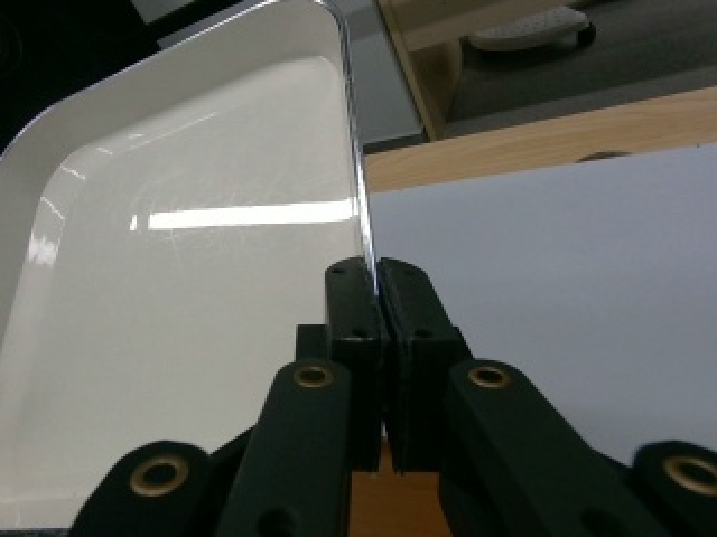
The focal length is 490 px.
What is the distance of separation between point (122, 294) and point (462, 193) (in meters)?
0.265

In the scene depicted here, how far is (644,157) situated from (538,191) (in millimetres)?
65

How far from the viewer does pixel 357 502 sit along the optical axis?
0.763ft

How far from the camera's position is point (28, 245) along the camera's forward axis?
19.8 centimetres

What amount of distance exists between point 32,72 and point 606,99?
1537 mm

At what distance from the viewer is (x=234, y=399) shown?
0.420 feet

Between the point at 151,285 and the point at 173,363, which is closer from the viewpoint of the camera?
the point at 173,363

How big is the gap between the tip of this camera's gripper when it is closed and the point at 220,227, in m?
0.076

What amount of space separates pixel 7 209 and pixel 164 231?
0.081 meters

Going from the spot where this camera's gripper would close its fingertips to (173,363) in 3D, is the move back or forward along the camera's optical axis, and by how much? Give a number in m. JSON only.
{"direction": "forward", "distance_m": 0.036}

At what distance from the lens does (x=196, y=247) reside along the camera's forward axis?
16.8 centimetres

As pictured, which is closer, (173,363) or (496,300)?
(173,363)

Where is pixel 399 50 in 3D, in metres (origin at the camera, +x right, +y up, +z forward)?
(0.114, 0.608, 1.358)

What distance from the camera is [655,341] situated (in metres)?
0.236

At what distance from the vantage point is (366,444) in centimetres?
7.4

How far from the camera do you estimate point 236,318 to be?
14.3 centimetres

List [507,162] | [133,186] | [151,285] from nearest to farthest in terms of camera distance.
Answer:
[151,285], [133,186], [507,162]

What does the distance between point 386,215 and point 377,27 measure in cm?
110.2

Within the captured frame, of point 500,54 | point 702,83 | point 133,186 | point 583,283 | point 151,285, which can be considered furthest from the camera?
point 500,54

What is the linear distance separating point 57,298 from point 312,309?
0.403 feet

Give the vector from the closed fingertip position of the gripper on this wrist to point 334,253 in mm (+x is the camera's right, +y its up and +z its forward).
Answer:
(-8, 10, 20)

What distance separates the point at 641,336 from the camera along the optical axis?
0.240 m

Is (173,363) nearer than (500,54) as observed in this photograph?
Yes

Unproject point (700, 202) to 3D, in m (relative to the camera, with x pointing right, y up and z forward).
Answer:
(0.189, 0.037, 0.281)

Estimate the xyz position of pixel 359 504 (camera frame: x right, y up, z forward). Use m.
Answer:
(0.000, -0.113, 0.232)

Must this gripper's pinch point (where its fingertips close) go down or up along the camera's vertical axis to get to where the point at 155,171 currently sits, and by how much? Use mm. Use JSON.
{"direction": "up", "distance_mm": 46}

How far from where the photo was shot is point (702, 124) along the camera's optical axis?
1.148ft
